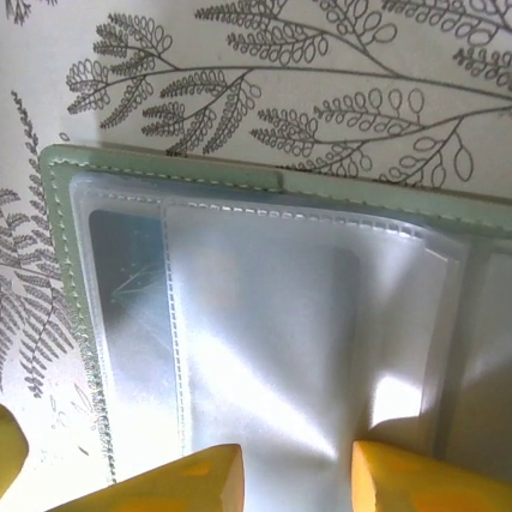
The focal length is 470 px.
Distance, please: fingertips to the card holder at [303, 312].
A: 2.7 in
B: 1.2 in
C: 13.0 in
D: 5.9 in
B

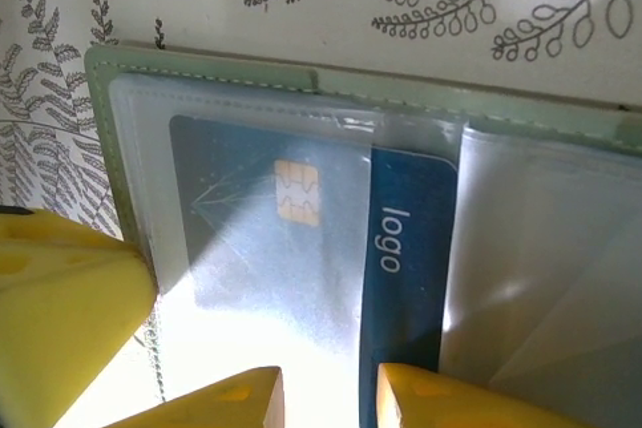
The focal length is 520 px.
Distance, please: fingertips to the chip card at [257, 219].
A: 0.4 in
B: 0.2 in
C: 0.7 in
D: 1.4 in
D

